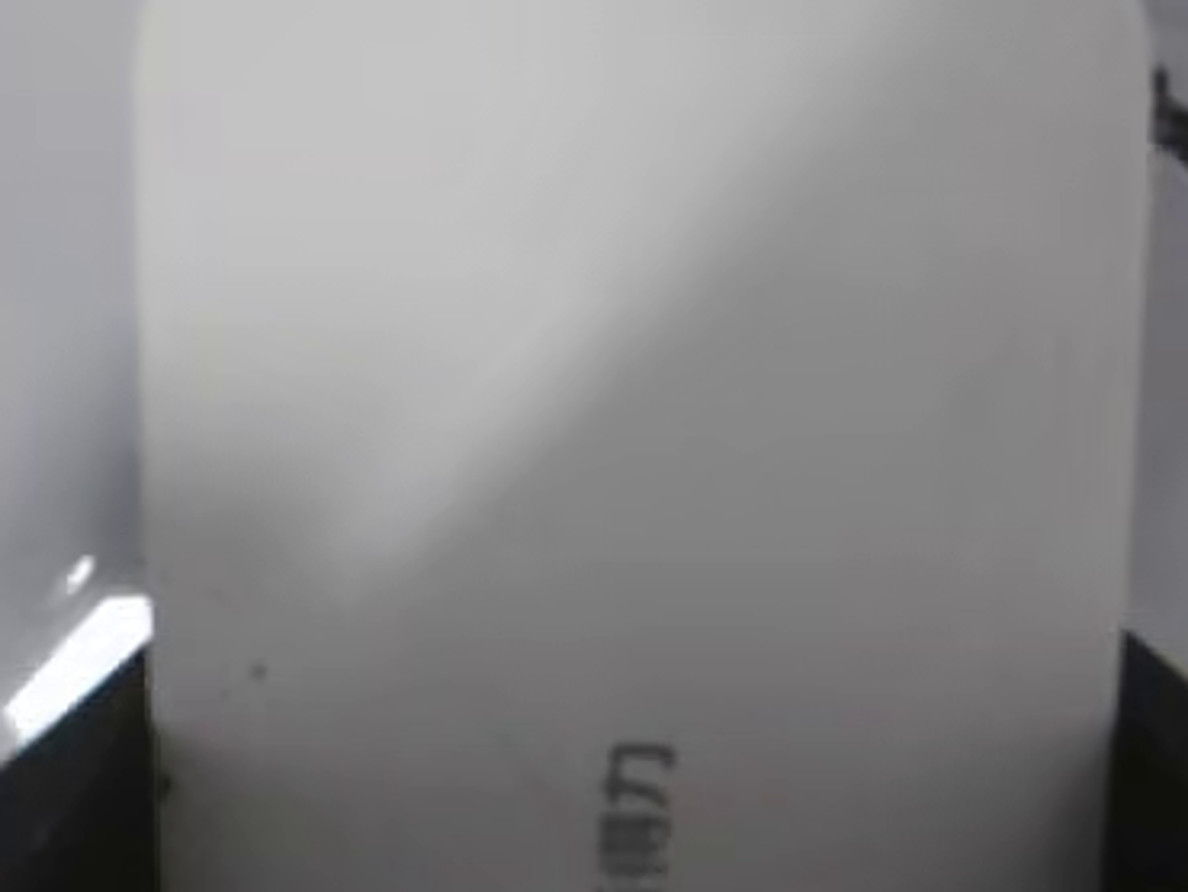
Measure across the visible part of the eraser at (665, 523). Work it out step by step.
Physical size: about 6.1 cm
Edges: (146, 523), (1128, 523)
Size in the image = 1128 - 146 = 982 px
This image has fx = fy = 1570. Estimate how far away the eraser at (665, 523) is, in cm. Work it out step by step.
Depth = focal length * physical size / size in the image = 1570 * 6.1 / 982 = 9.8 cm
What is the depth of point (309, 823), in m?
0.10
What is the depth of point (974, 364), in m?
0.10
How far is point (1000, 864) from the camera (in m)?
0.10
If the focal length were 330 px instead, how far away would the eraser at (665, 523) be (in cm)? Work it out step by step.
Depth = focal length * physical size / size in the image = 330 * 6.1 / 982 = 2.0 cm
